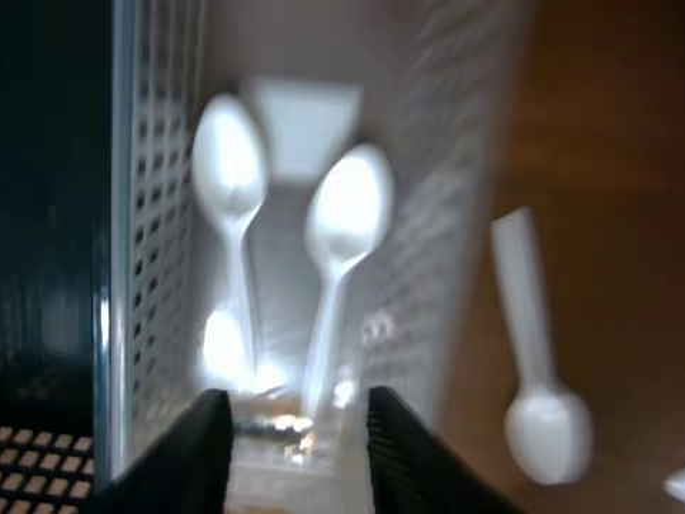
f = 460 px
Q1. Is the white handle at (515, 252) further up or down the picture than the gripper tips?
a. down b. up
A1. b. up

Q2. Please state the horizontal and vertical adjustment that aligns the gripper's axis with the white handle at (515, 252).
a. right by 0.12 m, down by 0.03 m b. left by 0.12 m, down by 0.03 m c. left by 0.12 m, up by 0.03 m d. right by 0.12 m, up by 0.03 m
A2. a. right by 0.12 m, down by 0.03 m

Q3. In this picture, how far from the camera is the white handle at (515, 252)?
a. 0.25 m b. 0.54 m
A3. a. 0.25 m

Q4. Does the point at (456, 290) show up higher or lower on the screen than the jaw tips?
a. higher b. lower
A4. a. higher

